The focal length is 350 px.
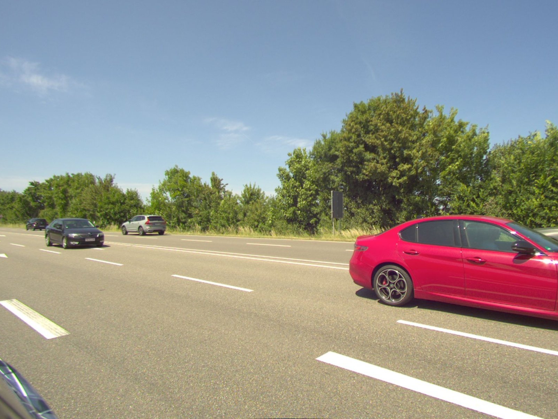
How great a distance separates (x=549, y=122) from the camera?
16.4 m

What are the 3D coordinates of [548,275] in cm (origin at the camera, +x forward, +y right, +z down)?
(440, 352, 83)

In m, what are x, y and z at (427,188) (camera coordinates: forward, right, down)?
(20.84, 9.06, -1.23)

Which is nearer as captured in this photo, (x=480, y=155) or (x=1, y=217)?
(x=480, y=155)

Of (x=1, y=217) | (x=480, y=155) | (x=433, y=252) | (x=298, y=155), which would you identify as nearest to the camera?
(x=433, y=252)

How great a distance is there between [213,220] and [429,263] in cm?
3006

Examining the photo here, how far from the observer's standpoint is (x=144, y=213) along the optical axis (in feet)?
137

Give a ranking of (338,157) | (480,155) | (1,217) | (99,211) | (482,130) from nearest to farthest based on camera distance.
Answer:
(480,155), (482,130), (338,157), (99,211), (1,217)

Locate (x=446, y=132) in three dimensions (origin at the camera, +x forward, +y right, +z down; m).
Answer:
(22.17, 10.87, -4.82)

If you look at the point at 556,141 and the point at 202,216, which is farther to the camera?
the point at 202,216

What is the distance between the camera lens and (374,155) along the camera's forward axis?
2010 cm

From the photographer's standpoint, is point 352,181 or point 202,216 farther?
point 202,216

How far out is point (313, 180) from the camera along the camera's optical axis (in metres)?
27.1

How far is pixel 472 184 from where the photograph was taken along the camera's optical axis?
819 inches

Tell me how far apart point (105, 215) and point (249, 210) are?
26.8m

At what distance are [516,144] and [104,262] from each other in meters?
20.3

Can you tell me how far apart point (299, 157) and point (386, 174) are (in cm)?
924

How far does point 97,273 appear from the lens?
9.62m

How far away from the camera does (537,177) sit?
1778 cm

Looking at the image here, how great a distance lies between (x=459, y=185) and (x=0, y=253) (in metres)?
22.9

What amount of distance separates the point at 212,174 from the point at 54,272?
2945 centimetres

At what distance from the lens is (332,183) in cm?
2535

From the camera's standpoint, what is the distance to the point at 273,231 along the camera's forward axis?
27.3 meters
